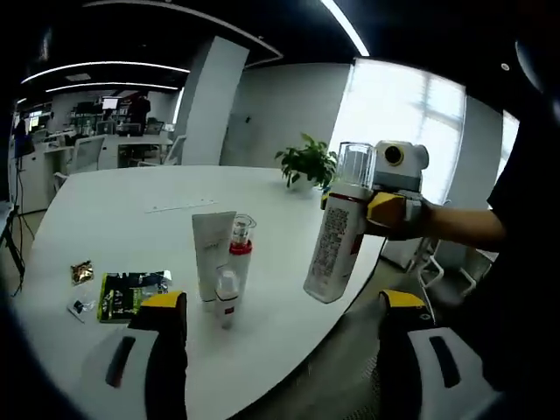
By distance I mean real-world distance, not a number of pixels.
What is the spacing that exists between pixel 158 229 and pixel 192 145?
8.939 ft

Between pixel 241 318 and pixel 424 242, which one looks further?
pixel 424 242

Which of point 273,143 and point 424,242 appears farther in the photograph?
point 273,143

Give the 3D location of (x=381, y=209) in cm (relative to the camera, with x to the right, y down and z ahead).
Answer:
(6.8, 0.0, 11.7)

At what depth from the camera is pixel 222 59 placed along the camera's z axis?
2179 mm

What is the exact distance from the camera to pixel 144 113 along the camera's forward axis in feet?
9.067

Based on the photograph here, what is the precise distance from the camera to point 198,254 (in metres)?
0.220

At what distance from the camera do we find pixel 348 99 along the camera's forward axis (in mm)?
2258

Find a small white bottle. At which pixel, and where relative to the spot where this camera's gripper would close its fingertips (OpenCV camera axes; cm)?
[228,297], offset (-7.1, 6.8, 9.7)

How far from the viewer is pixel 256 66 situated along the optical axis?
3.146 meters

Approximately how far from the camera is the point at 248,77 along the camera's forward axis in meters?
3.300

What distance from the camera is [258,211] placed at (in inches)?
28.79

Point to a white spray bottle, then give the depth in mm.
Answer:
(337,241), 124 mm

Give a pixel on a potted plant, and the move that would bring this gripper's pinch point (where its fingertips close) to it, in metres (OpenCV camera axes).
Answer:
(306, 164), offset (0.135, -0.308, 0.912)

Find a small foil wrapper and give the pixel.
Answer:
(82,273)

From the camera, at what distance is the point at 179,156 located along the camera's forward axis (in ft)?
8.357

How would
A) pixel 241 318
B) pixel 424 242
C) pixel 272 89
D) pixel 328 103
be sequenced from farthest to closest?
pixel 272 89 → pixel 328 103 → pixel 424 242 → pixel 241 318

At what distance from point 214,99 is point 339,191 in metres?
3.219

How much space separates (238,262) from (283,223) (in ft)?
1.397

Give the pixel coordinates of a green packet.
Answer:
[131,293]

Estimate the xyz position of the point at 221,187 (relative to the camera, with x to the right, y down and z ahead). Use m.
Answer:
(-0.303, -0.109, 0.871)

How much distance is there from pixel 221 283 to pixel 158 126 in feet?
13.302

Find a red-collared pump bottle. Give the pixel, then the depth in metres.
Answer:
(240,255), 0.263 metres
